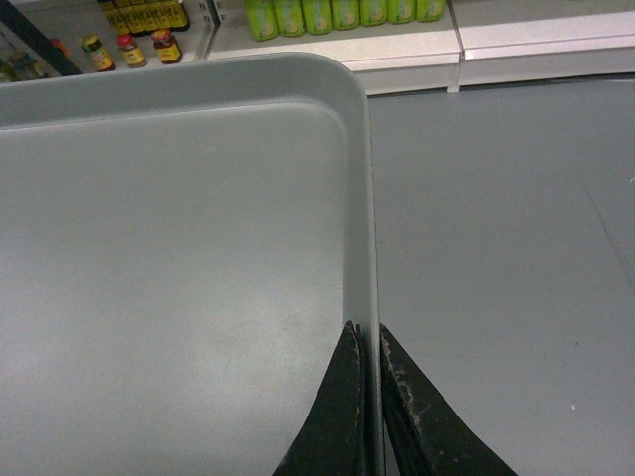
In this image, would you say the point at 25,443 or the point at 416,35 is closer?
the point at 25,443

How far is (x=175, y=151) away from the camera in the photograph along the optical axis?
147 millimetres

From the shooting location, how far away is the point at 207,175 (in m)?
0.14

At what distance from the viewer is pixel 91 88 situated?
0.15m

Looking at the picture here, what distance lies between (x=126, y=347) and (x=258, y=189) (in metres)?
0.06

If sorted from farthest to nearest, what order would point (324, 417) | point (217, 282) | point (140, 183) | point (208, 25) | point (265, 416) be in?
point (208, 25), point (140, 183), point (217, 282), point (265, 416), point (324, 417)

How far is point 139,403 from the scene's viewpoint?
0.10 metres

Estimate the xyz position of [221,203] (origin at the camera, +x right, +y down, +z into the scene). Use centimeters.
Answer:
(-3.4, -1.4, 13.4)

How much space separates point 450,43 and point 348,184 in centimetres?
137.4

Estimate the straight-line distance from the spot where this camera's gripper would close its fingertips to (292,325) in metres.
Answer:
0.02

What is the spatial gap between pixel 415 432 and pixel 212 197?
0.327 feet

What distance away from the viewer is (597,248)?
98.8 cm

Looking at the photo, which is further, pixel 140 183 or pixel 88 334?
pixel 140 183

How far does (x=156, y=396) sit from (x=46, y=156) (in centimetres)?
11.0

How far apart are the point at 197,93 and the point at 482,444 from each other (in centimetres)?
14.3

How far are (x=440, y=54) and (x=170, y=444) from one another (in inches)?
54.73

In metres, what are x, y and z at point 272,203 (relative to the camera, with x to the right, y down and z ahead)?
(-0.017, -0.014, 0.131)

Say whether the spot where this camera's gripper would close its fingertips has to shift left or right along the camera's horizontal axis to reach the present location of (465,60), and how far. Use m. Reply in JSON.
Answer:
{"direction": "right", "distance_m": 0.443}

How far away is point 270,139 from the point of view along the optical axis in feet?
0.47

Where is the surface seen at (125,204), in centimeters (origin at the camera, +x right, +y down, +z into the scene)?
(-6.9, -1.4, 13.8)

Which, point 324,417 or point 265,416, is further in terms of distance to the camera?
point 265,416

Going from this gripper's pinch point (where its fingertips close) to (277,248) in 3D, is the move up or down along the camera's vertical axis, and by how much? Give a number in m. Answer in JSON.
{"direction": "up", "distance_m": 0.022}

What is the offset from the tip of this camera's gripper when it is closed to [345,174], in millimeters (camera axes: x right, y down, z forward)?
(-2, -46, 28)

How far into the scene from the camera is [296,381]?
99 millimetres

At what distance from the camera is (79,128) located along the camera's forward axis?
0.16 metres

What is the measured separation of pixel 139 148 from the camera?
149 mm

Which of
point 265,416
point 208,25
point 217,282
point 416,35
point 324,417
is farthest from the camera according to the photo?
point 208,25
